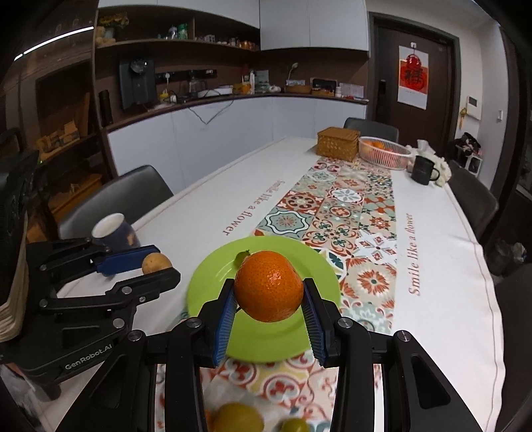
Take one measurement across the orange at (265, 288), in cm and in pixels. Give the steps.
Physical span ≈ 3.5 cm
Edge pixels: (239, 306), (295, 269)
Apparent span = √((295 - 239)² + (306 - 269)²) = 67 px
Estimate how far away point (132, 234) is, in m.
0.336
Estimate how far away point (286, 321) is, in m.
0.253
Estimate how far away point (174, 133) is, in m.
0.966
